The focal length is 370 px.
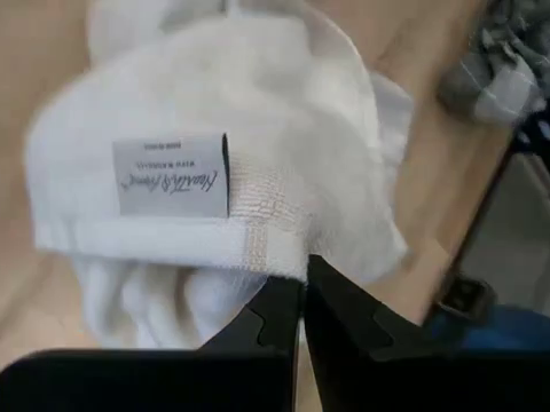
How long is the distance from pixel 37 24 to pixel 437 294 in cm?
44.8

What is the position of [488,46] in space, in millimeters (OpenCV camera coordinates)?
(232, -173, 403)

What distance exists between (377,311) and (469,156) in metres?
0.441

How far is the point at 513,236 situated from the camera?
5.455 ft

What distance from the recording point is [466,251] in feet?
1.491

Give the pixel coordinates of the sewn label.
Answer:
(172, 176)

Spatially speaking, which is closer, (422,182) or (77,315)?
(77,315)

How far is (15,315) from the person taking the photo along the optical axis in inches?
8.85

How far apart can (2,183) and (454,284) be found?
1.432 feet

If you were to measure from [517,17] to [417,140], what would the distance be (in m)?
0.175

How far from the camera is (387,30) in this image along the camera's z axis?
36.3cm

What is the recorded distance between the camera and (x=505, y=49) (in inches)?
15.26

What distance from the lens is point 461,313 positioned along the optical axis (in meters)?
0.403

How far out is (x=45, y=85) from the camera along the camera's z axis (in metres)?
0.224

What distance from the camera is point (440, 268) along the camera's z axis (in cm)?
43.7

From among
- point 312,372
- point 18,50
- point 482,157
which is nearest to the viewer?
point 18,50

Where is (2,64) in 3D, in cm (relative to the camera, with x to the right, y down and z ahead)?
(-15.9, -8.3, 21.3)

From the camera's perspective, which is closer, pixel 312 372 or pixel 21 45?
pixel 21 45
